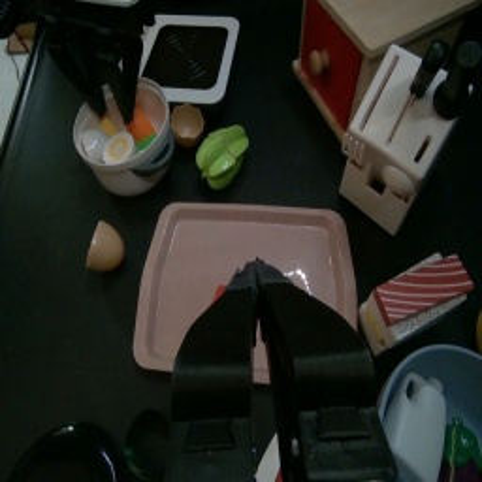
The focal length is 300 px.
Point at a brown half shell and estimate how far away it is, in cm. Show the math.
Location: (106, 245)
Opposite edges: (91, 244), (122, 251)
Size in pixels = sqrt((122 - 91)^2 + (251 - 244)^2) = 32 px
Physical size: about 3.0 cm
Depth = focal length * physical size / size in pixels = 300 * 3.0 / 32 = 28.1 cm
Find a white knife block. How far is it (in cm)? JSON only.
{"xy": [398, 123], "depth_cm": 23.5}
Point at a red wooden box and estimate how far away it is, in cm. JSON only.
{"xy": [375, 38], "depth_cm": 27.8}
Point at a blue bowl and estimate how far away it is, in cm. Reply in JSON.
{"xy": [465, 383], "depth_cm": 22.8}
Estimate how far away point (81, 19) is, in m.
0.29
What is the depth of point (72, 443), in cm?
24.7
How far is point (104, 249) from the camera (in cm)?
29.4
